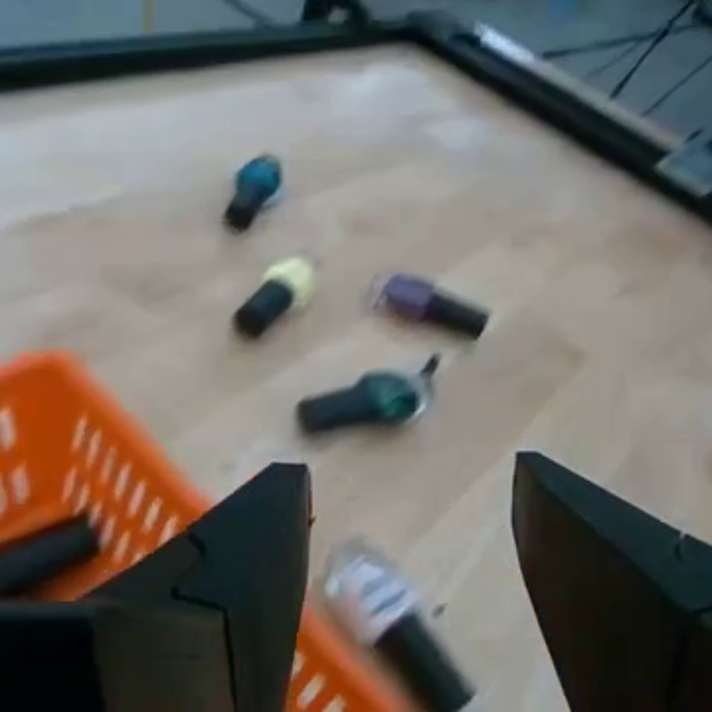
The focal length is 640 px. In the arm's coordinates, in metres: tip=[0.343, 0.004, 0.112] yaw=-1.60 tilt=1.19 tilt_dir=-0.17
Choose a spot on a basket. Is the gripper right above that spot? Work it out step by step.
Basket: pixel (52, 416)
Spot straight below the gripper: (246, 710)
Gap right in the image ≈ -0.076 m
Gap up in the image ≈ 0.062 m
Image right, in the arm's axes = (cos(yaw), sin(yaw)) = (cos(-1.60), sin(-1.60)) = (-0.029, -1.000)
Image up, in the arm's axes = (-sin(yaw), cos(yaw)) = (1.000, -0.029)
Move = gap right · image right + gap up · image up = -0.076 · (-0.029, -1.000) + 0.062 · (1.000, -0.029) = (0.064, 0.074) m
Goal = tip + move = (0.343, 0.004) + (0.064, 0.074) = (0.407, 0.078) m
Length of the move = √(0.064² + 0.074²) = 0.098 m
Lined up (within 0.02 m)? 0.098 ≥ 0.02, so no
